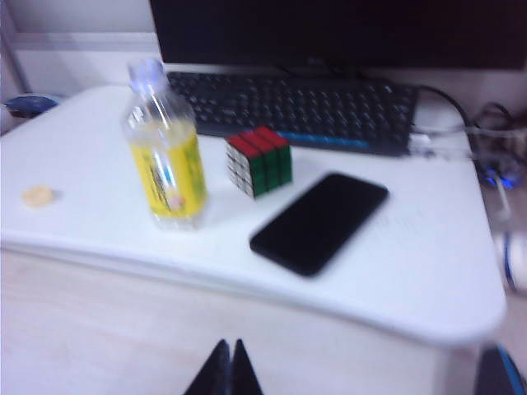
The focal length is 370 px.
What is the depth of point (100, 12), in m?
0.76
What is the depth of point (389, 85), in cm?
56.0
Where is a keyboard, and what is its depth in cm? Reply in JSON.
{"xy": [357, 115], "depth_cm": 53.1}
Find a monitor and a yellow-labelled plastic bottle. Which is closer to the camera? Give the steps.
Monitor: at (356, 33), depth ≈ 52.9 cm
Yellow-labelled plastic bottle: at (160, 121), depth ≈ 33.4 cm
Depths: 33.4 < 52.9
Answer: yellow-labelled plastic bottle
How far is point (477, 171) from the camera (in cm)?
48.0
